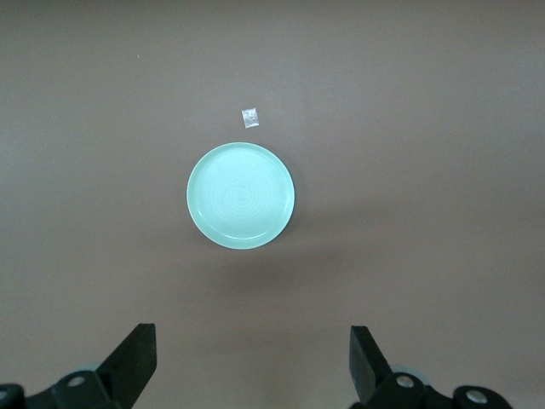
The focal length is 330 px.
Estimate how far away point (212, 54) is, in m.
0.546
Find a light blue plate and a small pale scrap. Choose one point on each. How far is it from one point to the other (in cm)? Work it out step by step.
Light blue plate: pixel (241, 193), depth: about 58.2 cm
Small pale scrap: pixel (249, 114), depth: about 56.2 cm
Offset in the image plane: about 13.5 cm
Depth offset = 58.2 - 56.2 = 2.0 cm
Straight-line distance = sqrt(offset in the image plane^2 + depth offset^2) = sqrt(13.5^2 + 2.0^2) = 13.6 cm
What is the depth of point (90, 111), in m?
0.561
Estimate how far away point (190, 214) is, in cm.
59.0
